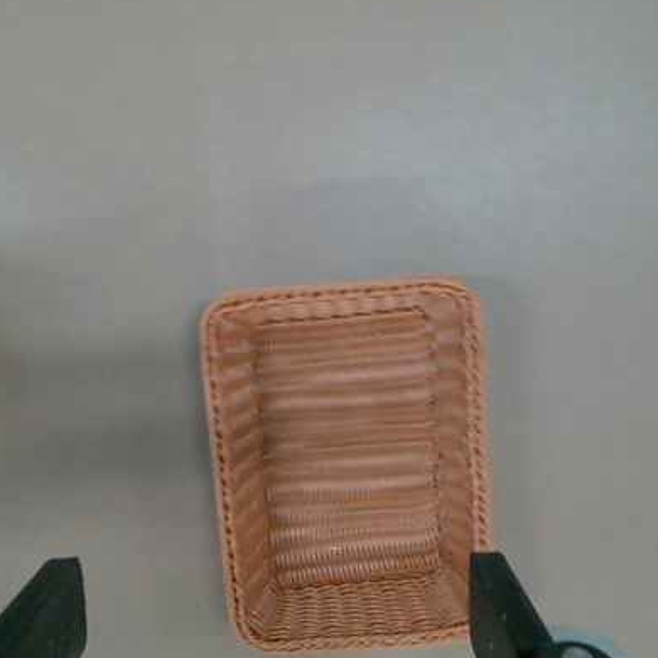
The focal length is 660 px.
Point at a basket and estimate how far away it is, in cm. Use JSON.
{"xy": [345, 392], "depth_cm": 63.3}
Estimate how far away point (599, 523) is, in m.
0.644
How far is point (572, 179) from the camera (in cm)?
60.0
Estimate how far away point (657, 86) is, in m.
0.586
